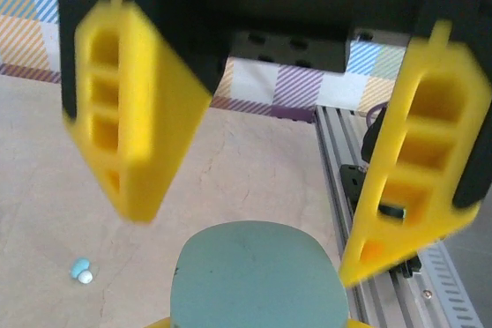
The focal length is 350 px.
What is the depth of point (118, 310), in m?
0.32
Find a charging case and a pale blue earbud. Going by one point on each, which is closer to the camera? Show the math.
Charging case: at (257, 297), depth ~ 7.0 cm
Pale blue earbud: at (82, 271), depth ~ 33.2 cm
Depths: 7.0 < 33.2
Closer to the camera: charging case
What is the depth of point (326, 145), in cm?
59.8
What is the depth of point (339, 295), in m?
0.07
